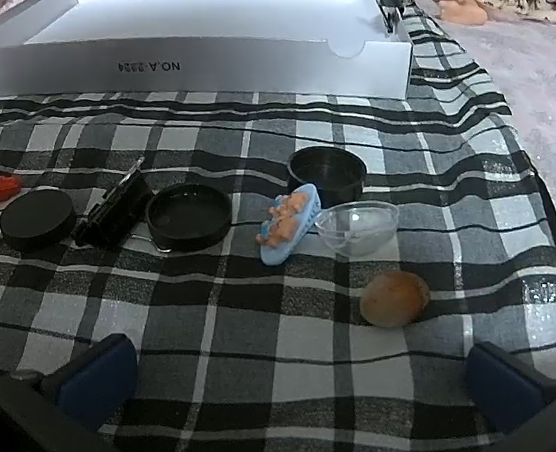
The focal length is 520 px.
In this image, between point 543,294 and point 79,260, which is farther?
point 79,260

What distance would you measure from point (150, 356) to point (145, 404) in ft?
0.058

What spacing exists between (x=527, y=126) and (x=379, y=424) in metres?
0.218

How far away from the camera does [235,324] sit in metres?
0.167

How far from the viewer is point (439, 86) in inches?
12.23

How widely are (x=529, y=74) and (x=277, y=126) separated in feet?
0.691

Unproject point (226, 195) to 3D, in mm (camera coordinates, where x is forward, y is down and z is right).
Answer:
(208, -12, -21)

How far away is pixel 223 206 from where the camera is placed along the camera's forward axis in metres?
0.206

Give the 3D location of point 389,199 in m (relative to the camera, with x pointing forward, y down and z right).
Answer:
(0.218, -0.011, 0.047)

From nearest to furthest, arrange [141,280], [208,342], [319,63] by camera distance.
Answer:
[208,342] < [141,280] < [319,63]

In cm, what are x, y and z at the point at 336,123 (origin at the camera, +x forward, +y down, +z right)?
(26.2, -5.3, 3.0)

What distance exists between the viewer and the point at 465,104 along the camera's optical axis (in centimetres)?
27.8

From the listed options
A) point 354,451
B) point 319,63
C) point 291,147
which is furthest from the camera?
point 319,63

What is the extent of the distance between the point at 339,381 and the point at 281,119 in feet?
0.496

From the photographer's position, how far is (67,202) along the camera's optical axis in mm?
207

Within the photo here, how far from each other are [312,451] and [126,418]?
0.182ft

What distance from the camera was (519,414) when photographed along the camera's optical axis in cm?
9.9

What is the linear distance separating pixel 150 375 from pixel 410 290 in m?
0.087

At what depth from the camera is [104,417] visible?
0.372 ft

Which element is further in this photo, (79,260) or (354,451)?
(79,260)

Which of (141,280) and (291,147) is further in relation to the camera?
(291,147)

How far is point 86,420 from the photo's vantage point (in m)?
0.104

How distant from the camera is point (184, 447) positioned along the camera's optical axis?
0.132 metres
